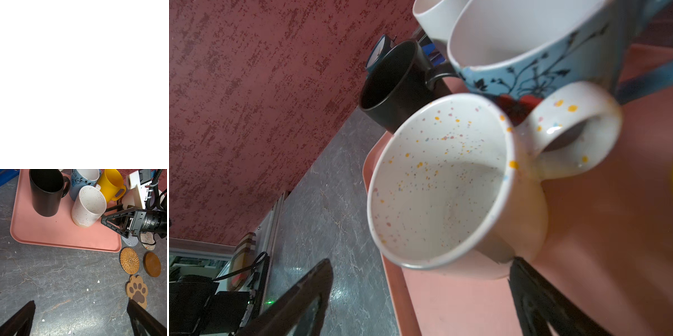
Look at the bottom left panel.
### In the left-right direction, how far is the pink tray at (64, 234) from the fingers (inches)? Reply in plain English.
The lateral shift required before the jaws line up with the pink tray at (64, 234) is 2.1 inches left.

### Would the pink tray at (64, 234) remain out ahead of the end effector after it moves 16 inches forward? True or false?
false

